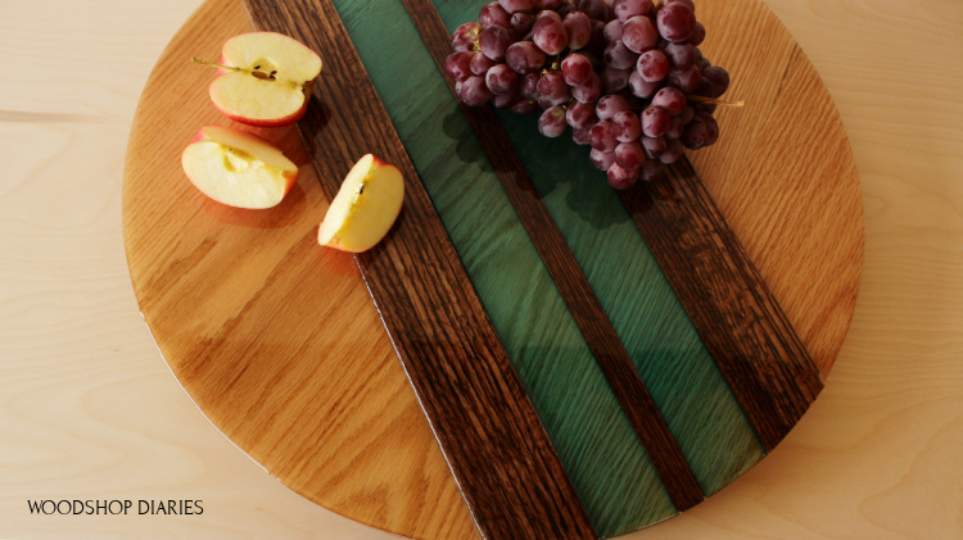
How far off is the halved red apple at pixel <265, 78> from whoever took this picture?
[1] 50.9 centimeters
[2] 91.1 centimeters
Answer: 1
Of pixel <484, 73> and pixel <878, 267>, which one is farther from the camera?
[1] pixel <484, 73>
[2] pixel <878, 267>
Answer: 2
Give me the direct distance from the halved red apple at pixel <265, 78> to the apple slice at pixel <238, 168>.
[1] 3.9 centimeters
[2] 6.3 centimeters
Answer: 2
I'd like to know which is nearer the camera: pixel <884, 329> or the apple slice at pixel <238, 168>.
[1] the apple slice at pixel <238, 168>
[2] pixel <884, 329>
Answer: 1
